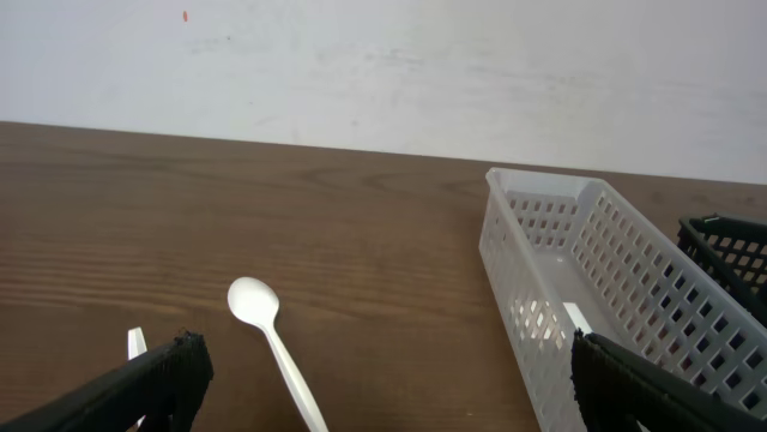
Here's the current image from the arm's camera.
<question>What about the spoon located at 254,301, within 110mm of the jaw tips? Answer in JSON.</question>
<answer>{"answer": false}</answer>
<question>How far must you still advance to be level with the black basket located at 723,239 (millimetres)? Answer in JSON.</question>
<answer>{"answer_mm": 259}</answer>
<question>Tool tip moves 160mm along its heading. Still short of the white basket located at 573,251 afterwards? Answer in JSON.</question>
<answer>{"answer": true}</answer>
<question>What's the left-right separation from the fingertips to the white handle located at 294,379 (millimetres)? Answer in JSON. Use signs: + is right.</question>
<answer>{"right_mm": -65}</answer>
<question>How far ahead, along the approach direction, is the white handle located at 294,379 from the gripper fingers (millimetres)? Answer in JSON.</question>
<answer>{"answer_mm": 121}</answer>
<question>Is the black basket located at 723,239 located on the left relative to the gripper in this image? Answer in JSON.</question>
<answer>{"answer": false}</answer>
